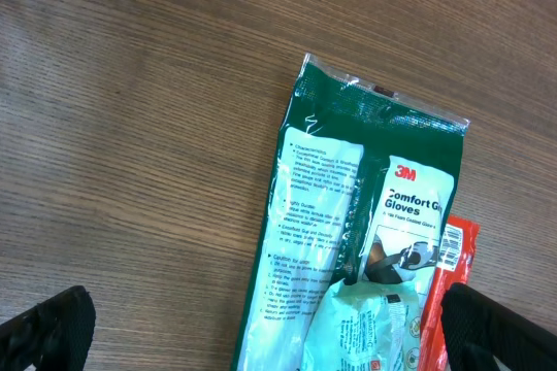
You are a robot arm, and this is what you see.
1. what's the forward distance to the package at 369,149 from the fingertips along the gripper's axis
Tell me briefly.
13.1 centimeters or so.
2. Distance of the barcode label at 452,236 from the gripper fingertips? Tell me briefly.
19.4 centimeters.
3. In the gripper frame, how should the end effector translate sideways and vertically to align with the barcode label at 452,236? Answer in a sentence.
It's 13.1 centimeters to the right and 6.5 centimeters down in the gripper's frame.
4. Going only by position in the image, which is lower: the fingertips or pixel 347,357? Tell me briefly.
In the image, pixel 347,357 appears lower than the fingertips.
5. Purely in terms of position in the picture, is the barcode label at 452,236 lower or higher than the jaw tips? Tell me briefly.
In the picture, the barcode label at 452,236 appears higher than the jaw tips.
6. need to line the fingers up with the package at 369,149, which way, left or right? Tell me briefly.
Easy: right.
